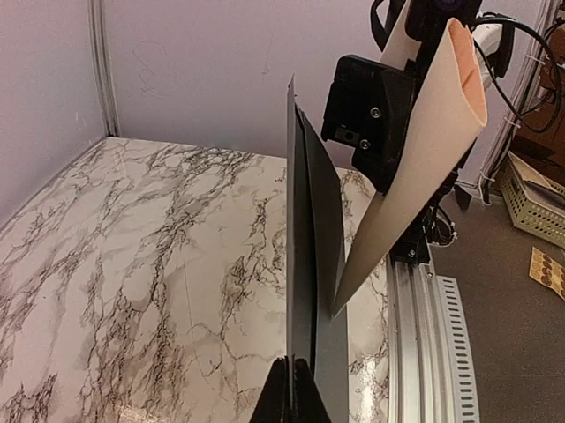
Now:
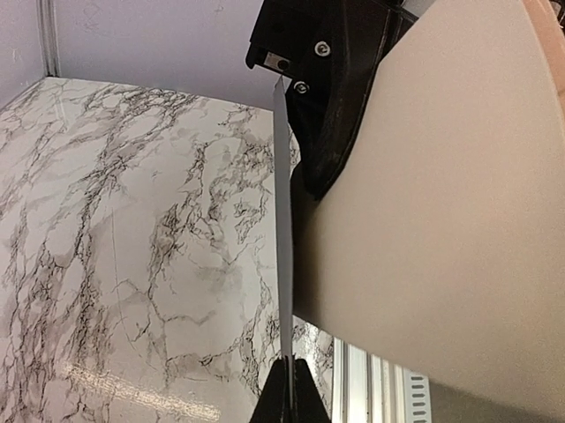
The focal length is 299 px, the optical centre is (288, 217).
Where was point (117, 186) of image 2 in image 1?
[187, 240]
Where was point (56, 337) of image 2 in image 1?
[133, 371]
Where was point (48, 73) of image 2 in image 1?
[109, 133]
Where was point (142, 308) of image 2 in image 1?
[215, 348]
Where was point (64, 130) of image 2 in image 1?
[131, 188]
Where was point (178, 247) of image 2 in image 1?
[247, 294]
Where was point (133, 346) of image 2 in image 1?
[207, 381]
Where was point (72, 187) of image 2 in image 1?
[144, 240]
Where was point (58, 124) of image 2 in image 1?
[125, 182]
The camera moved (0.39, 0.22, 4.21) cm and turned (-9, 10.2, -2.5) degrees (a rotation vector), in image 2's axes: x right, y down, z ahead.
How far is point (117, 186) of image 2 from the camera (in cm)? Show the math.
Match in image 1: (187, 240)
Lens distortion: too large to triangulate
Depth by eye ≈ 36.2 cm
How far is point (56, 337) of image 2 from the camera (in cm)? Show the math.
Match in image 1: (133, 371)
Lens distortion: too large to triangulate
Depth by eye ≈ 22.1 cm
